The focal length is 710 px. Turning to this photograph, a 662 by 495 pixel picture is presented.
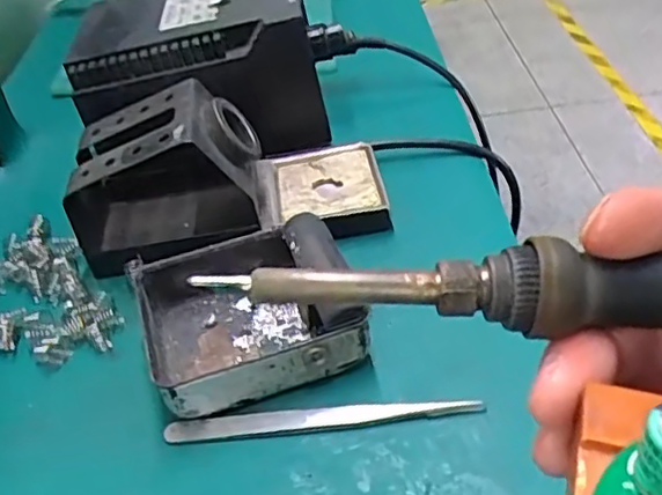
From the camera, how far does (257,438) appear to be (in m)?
0.28

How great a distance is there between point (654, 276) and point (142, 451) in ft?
0.69

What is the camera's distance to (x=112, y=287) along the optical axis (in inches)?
14.24

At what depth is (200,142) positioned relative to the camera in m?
0.34

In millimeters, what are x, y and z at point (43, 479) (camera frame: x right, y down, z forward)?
(-115, 93, 281)

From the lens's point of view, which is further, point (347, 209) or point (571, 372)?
point (347, 209)

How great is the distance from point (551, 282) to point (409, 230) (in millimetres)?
308

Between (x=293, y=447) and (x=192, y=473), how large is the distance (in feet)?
0.13

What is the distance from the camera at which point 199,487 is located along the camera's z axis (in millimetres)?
270

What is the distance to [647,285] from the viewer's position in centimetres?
15.5

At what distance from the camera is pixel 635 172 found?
5.416 ft

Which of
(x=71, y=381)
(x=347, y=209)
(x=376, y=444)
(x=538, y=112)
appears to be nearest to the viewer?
(x=376, y=444)

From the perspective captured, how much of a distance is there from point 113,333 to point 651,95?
1.75 m

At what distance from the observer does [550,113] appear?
5.890 ft

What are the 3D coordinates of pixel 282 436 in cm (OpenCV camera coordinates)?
(-1.9, 7.6, 28.4)

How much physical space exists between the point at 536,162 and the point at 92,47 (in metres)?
1.40

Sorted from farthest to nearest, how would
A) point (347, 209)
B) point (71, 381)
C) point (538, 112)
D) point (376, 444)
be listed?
point (538, 112) > point (347, 209) > point (71, 381) > point (376, 444)

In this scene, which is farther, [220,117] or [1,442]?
[220,117]

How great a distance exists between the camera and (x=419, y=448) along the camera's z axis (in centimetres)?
27.4

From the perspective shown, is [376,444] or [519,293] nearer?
[519,293]

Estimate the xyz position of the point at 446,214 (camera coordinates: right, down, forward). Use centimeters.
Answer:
(7.4, -2.1, 45.4)

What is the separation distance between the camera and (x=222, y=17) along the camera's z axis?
400 millimetres

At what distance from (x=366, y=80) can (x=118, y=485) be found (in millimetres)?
323
